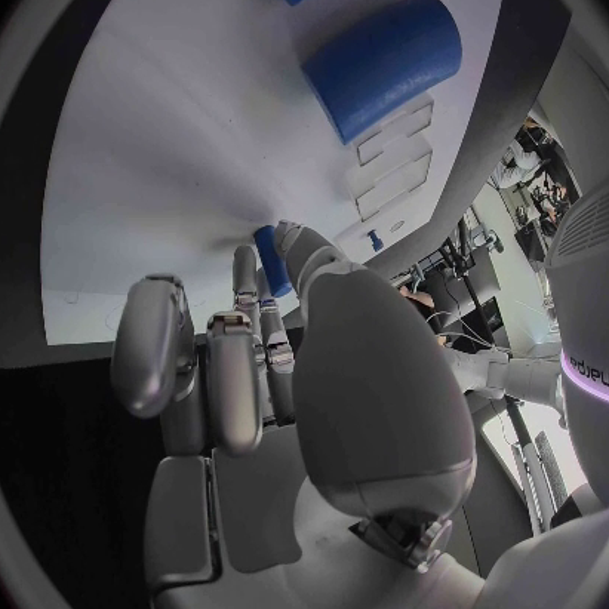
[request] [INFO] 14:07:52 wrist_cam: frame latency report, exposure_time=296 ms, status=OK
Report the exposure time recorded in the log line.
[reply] The logged exposure time is 296 ms.
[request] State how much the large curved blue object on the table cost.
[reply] I can't tell its price from the photo.
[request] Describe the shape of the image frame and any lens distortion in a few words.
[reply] Round fisheye view with dark corners.
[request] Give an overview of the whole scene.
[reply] A grey robotic hand reaches over a pale table and holds a small blue cylinder between its fingers. A larger curved blue object, some clear rectangular outlines and a small blue piece are also on the table. Part of a white robot with a glowing purple strip and a cluttered room appear on the right.
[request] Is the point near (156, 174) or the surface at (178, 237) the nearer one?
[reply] The point near (156, 174).
